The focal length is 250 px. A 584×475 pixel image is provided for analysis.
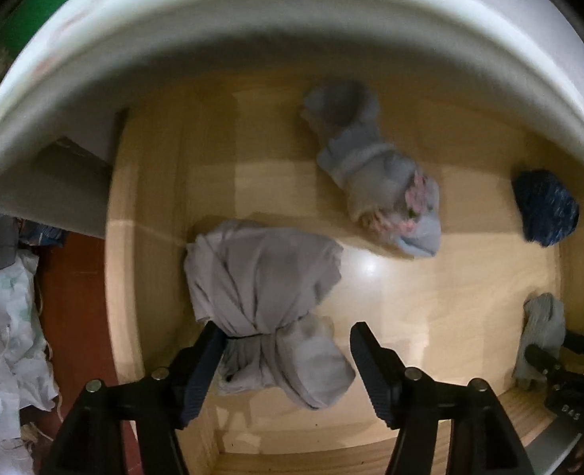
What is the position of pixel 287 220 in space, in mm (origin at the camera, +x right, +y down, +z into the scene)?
(-3, -11, 154)

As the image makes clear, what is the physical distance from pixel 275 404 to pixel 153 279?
0.368ft

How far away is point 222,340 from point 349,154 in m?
0.116

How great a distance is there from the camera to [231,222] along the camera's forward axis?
0.416ft

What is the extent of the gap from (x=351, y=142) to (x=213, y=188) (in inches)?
3.65

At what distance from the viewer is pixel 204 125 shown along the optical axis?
163 millimetres

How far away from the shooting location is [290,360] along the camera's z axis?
9.8 centimetres

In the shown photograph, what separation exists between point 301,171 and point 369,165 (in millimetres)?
53

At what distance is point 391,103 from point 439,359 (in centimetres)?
20.8

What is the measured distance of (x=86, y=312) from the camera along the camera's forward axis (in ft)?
1.422

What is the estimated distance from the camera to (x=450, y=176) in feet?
0.540

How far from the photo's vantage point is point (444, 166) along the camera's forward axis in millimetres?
166

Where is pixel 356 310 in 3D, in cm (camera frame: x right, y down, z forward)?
(4.1, 4.5, 14.6)

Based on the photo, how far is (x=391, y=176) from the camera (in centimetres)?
11.2

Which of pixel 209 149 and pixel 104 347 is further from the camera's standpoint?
pixel 104 347

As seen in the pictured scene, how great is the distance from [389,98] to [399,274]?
0.148m

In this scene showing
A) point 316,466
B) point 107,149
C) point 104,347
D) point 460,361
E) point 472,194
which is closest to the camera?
point 107,149

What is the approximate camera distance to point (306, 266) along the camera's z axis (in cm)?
11.2

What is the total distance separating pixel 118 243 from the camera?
7.7 cm

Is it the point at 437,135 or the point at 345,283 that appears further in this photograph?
the point at 437,135

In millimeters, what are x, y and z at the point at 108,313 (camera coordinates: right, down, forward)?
(-72, 28, 73)

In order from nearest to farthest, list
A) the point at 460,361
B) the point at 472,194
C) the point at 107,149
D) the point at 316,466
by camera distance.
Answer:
the point at 107,149 → the point at 316,466 → the point at 460,361 → the point at 472,194

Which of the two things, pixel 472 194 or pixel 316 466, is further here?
pixel 472 194
